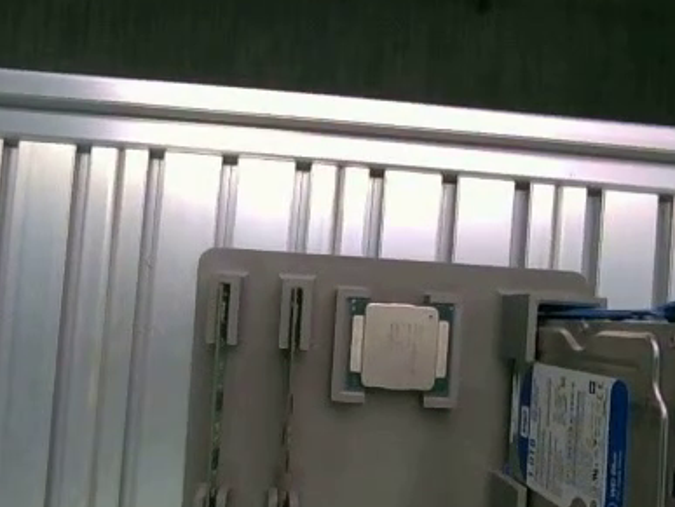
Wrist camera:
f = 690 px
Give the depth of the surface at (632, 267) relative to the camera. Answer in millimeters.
389 millimeters
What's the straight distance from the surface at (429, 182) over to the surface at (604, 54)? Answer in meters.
1.080 meters
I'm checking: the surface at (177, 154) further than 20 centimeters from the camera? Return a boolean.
true
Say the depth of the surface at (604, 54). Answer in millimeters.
1316 millimeters
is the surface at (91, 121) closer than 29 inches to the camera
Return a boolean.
true
